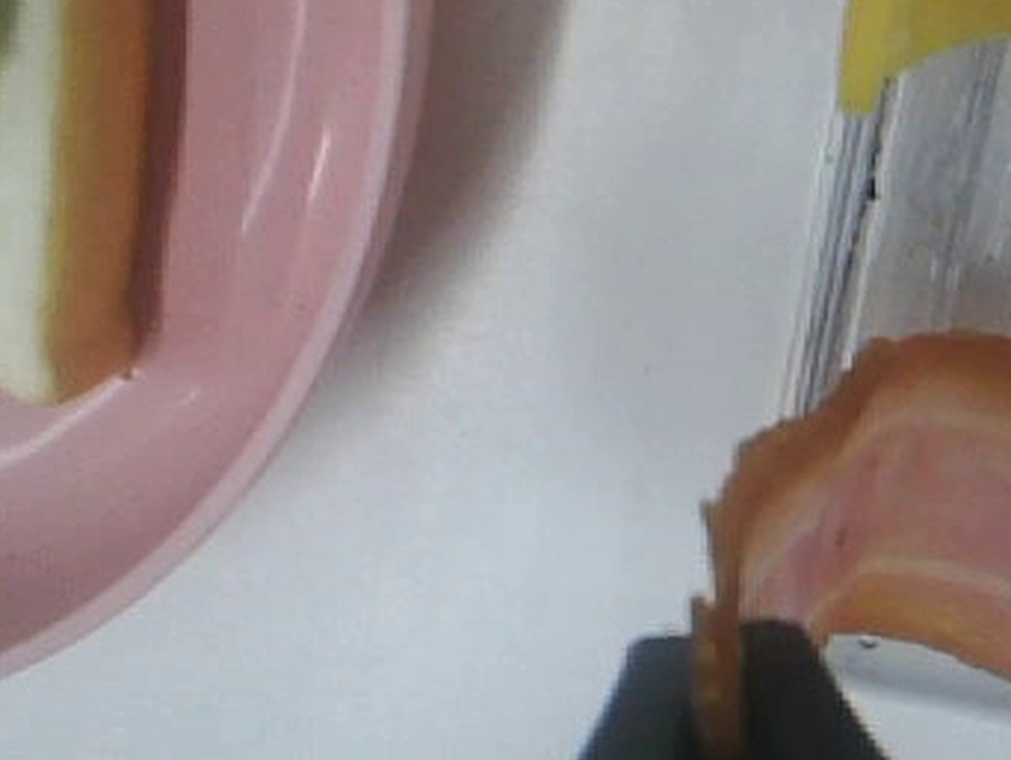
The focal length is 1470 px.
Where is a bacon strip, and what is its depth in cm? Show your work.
Position in the image: (1009, 504)
Edges: (956, 654), (987, 339)
Apparent span = √((987 − 956)² + (654 − 339)²) = 317 px
Real span ≈ 4.2 cm
Distance = focal length × real span / apparent span = 1470 × 4.2 / 317 = 19.5 cm
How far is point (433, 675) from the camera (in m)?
0.218
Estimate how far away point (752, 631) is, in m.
0.116
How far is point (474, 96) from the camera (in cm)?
19.3
